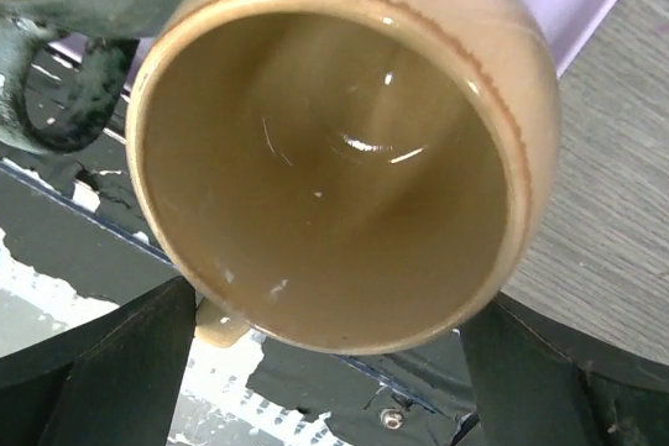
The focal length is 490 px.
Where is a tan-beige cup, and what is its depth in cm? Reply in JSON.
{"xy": [343, 116], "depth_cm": 14.9}
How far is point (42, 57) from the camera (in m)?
0.196
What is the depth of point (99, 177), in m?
0.214
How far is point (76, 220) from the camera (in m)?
0.224
